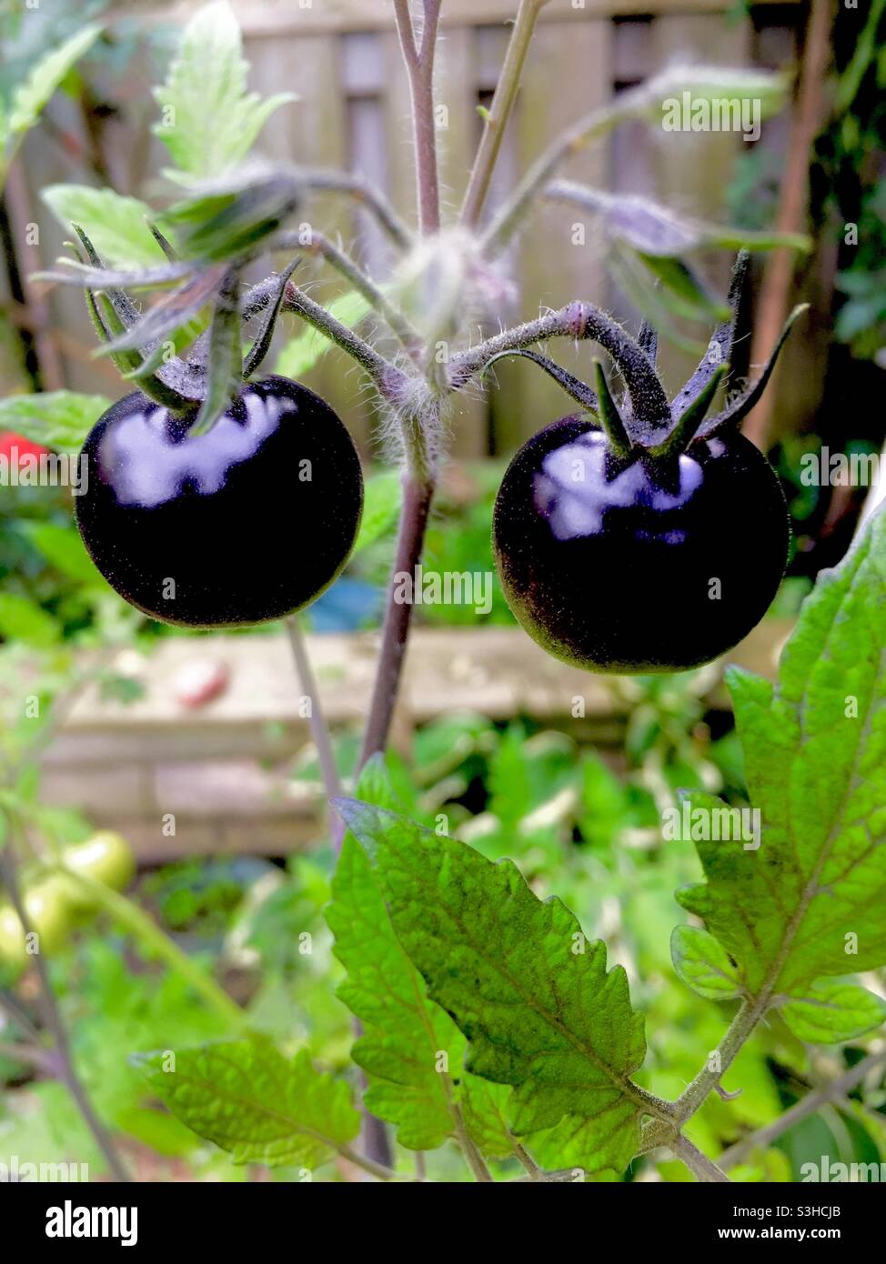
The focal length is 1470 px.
For this image, determine the depth of the young green leaf at x=810, y=797. [cm] No need to be exact.
24 cm.

How wide do my fingers need to spread to hold the glossy black tomato skin at x=637, y=548? [cm] No need to be exact.
5 cm.

